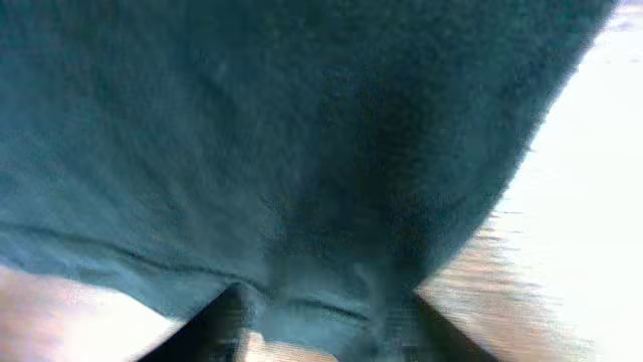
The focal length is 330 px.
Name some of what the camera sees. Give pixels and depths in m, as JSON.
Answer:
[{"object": "hem", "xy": [317, 318], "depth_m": 0.103}]

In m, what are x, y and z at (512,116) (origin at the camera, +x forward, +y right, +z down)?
(0.060, 0.036, -0.012)

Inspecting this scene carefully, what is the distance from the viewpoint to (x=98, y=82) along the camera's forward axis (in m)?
0.08

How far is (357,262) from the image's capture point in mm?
86

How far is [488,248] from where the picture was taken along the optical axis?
0.08 metres

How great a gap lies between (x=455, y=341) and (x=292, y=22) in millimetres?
66

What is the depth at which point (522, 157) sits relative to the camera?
2.53 inches

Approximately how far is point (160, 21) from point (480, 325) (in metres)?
0.11

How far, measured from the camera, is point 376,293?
0.09 m

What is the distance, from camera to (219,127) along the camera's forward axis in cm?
7.4

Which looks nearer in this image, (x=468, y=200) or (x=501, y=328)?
(x=468, y=200)

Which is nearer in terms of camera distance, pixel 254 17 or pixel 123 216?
pixel 254 17

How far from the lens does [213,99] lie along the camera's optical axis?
0.07 m

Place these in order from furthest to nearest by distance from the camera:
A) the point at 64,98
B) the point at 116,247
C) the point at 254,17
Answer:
the point at 116,247 → the point at 64,98 → the point at 254,17

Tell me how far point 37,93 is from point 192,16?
52 millimetres

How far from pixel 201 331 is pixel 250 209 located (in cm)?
3.2

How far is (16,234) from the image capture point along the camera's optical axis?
0.12 m

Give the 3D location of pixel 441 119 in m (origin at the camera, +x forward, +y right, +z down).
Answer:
(0.062, 0.023, -0.012)
